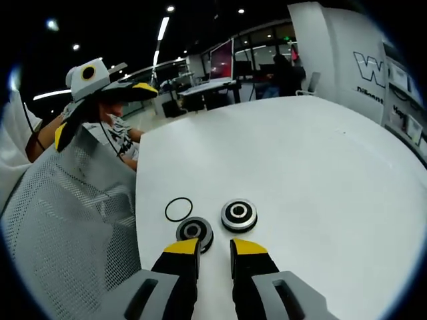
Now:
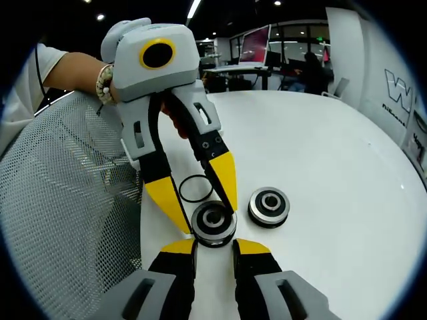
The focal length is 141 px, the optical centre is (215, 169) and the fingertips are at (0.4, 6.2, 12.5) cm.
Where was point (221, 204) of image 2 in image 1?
[197, 219]
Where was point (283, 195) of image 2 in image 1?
[250, 203]
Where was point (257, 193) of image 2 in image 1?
[227, 205]
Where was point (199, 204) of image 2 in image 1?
[180, 222]
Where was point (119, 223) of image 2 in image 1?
[119, 247]
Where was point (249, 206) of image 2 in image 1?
[221, 217]
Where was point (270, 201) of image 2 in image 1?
[238, 211]
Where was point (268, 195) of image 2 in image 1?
[235, 206]
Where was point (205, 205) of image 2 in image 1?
[186, 221]
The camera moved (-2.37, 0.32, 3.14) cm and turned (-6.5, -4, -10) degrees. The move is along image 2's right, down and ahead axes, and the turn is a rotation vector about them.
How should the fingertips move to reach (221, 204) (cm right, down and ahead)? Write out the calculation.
Match in image 1: (197, 219)
Lens distortion: too large to triangulate
Depth ≈ 13.2 cm
Right of the camera = (x - centre x) · depth / focal length = (221 - 215) · 13.2 / 141 = 0.6 cm
Down from the camera = (y - centre y) · depth / focal length = (204 - 169) · 13.2 / 141 = 3.3 cm
From the fingertips = (right, down, depth) - fingertips = (0.6, 3.3, 13.2) - (0.4, 6.2, 12.5) = (0.2, -2.9, 0.7) cm
Would the fingertips close on that exact spot? no
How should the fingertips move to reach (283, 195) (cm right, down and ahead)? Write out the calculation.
Match in image 1: (250, 203)
Lens distortion: too large to triangulate
Depth ≈ 13.2 cm
Right of the camera ≈ 7.1 cm
Down from the camera ≈ 2.7 cm
From the fingertips = (right, down, depth) - fingertips = (7.1, 2.7, 13.2) - (0.4, 6.2, 12.5) = (6.7, -3.5, 0.7) cm
Would the fingertips close on that exact spot? no
